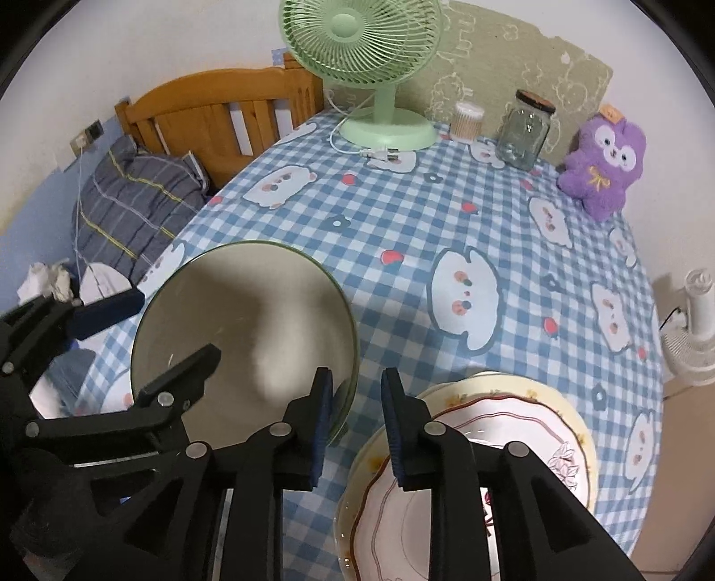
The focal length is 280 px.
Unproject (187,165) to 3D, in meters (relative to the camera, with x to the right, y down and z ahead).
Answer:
(-0.564, -0.478, 0.713)

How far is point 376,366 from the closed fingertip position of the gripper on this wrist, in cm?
9.3

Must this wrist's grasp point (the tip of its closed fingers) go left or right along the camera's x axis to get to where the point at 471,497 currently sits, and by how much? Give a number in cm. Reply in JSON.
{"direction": "right", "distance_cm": 2.6}

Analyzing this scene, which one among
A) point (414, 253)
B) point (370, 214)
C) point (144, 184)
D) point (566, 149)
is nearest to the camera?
point (414, 253)

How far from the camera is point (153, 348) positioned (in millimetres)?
127

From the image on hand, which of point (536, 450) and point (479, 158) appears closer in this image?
point (536, 450)

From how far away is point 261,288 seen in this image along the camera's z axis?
16.0 centimetres

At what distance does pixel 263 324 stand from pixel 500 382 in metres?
0.165

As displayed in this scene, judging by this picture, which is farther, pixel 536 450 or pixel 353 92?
pixel 353 92

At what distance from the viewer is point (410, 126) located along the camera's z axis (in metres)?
0.393

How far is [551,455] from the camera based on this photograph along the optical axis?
0.142 metres

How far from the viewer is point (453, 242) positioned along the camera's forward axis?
285mm

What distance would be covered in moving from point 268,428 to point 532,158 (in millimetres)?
515

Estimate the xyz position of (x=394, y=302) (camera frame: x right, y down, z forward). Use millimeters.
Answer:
(36, -5, 248)

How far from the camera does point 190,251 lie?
11.06 inches

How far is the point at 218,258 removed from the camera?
148mm

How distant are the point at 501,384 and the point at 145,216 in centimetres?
90.5

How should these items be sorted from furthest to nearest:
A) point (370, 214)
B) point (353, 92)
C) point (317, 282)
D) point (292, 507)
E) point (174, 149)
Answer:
point (174, 149) > point (353, 92) > point (370, 214) > point (292, 507) > point (317, 282)

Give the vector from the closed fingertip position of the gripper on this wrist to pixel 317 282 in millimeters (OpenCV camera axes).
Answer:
(-21, -49, 14)

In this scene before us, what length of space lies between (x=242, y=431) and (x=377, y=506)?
0.289 feet

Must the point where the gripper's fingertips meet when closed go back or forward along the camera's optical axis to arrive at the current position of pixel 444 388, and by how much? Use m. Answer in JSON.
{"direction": "forward", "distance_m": 0.042}

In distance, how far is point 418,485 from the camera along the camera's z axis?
0.218ft

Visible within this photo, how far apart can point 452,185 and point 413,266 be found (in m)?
0.165

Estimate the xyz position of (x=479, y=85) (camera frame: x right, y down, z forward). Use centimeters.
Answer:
(22.9, -41.1, 34.5)

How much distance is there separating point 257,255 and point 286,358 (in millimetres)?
64

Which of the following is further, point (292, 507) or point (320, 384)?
point (292, 507)

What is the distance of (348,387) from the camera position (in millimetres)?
118
